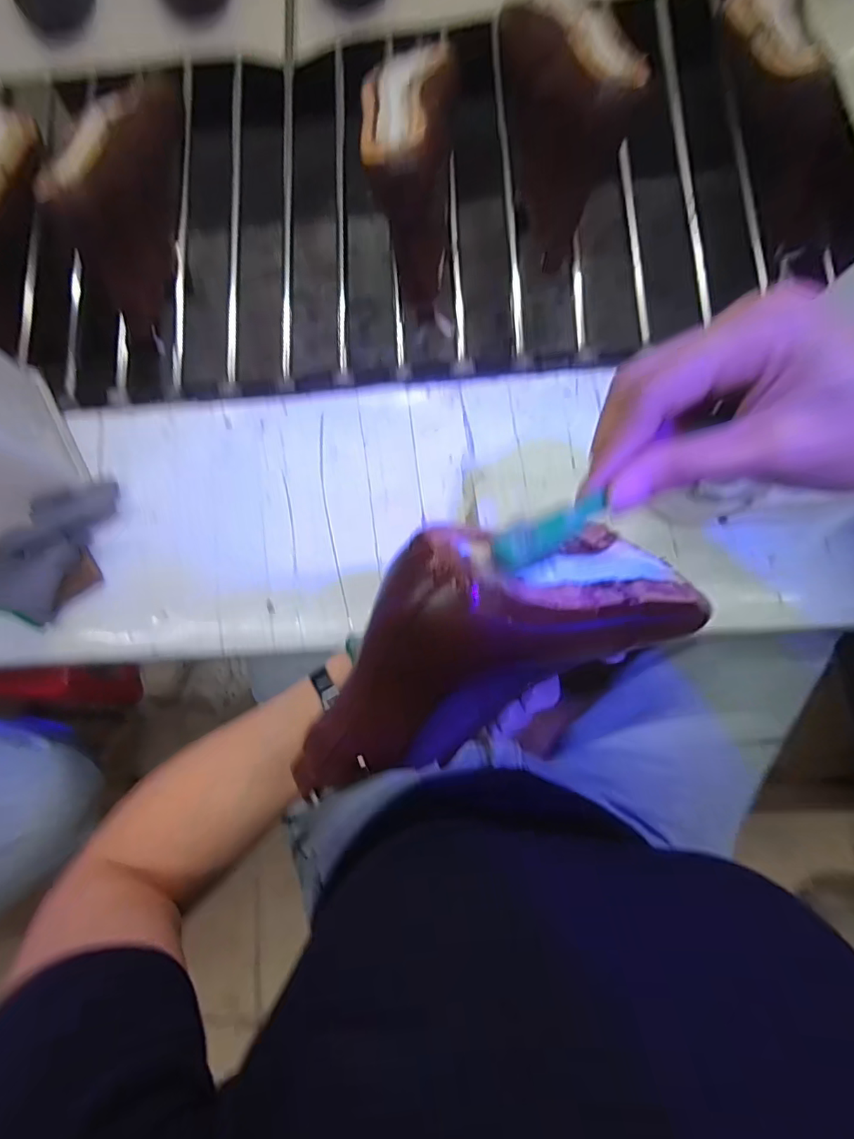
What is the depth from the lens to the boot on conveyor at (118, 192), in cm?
53.9
